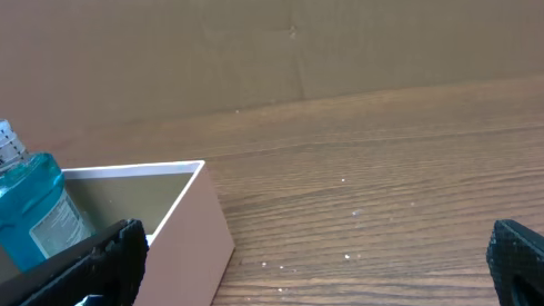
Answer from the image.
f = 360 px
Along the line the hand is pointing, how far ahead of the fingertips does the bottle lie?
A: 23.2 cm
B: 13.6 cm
B
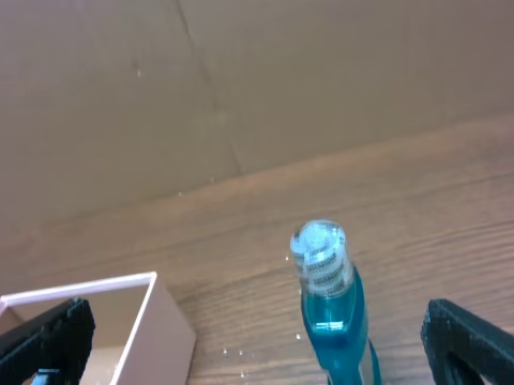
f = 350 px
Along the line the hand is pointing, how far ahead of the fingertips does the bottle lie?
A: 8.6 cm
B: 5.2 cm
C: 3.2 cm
A
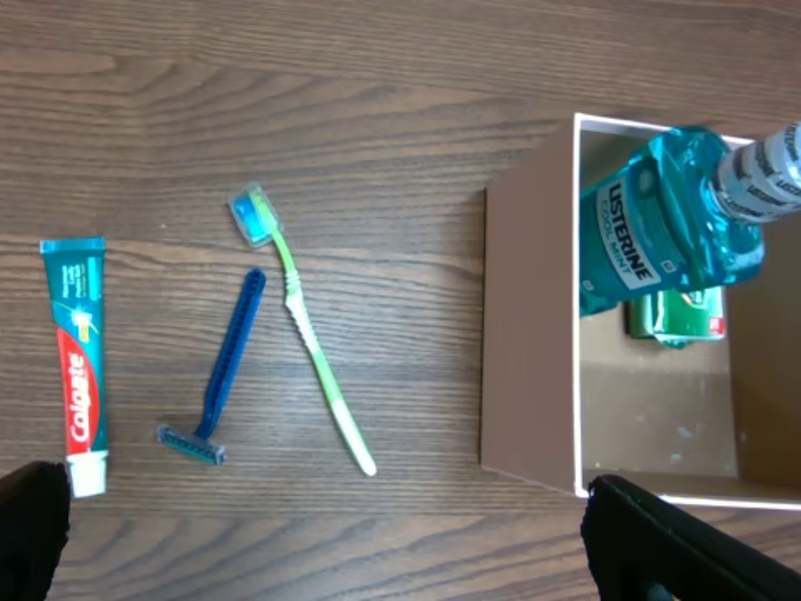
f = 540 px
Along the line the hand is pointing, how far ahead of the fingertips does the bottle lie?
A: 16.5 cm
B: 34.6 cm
A
